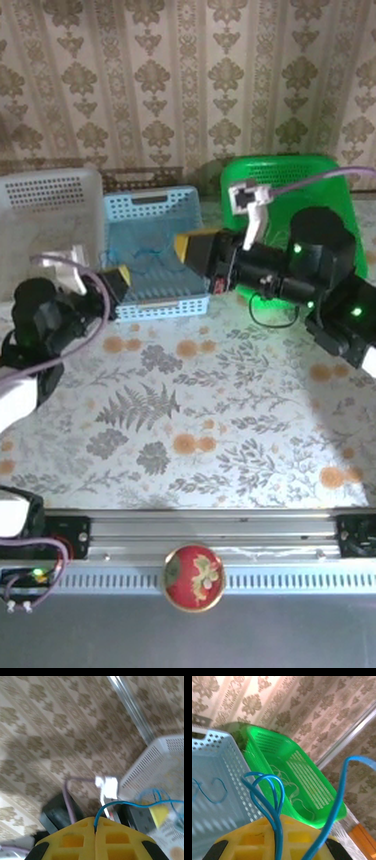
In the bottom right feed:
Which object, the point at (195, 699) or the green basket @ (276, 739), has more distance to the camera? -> The green basket @ (276, 739).
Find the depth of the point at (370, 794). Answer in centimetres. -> Around 73.9 centimetres.
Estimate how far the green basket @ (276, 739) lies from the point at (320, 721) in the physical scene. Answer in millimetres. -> About 224 millimetres.
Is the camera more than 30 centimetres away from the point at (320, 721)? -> Yes
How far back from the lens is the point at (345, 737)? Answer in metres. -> It's about 0.822 metres away.
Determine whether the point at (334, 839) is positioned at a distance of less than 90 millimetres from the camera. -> Yes
